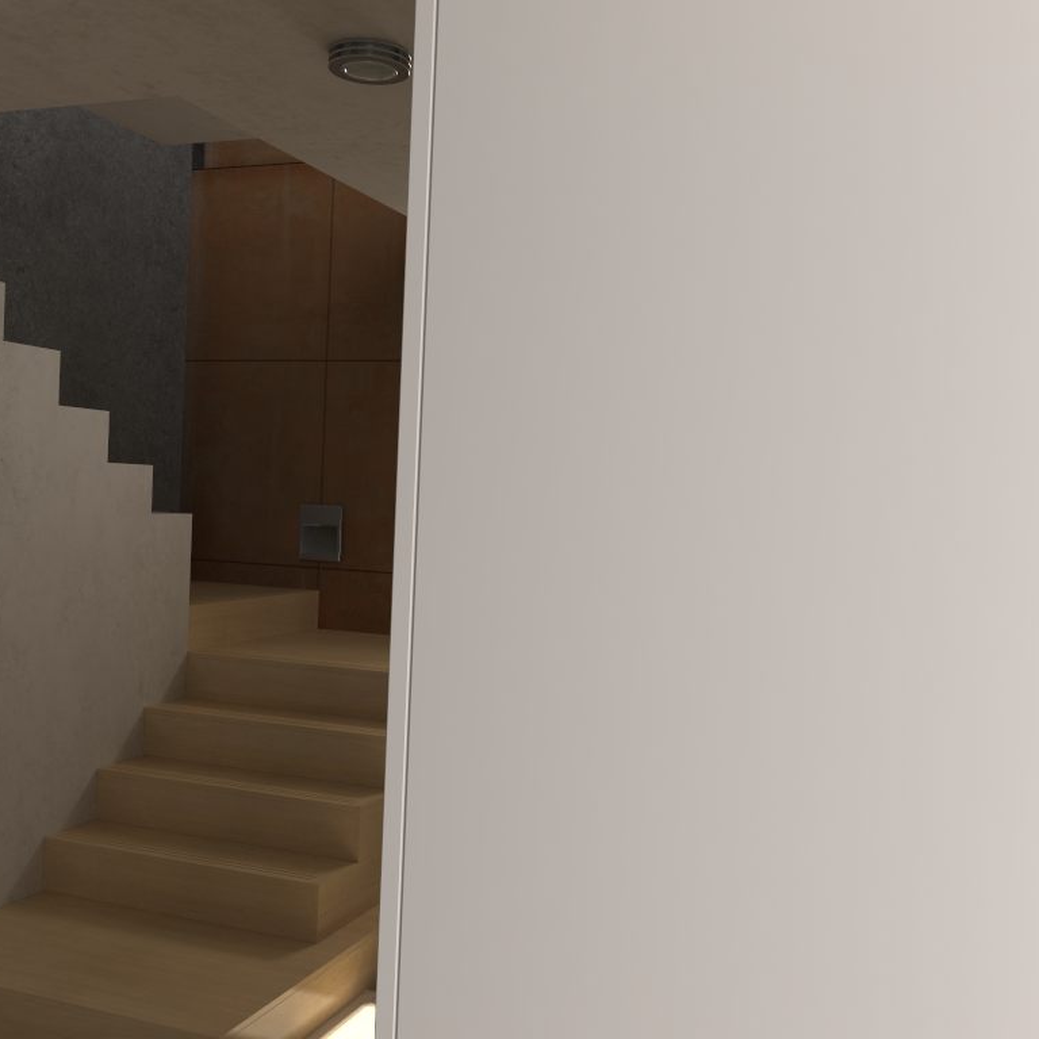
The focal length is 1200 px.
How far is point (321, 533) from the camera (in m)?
5.60
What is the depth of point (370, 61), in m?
2.55
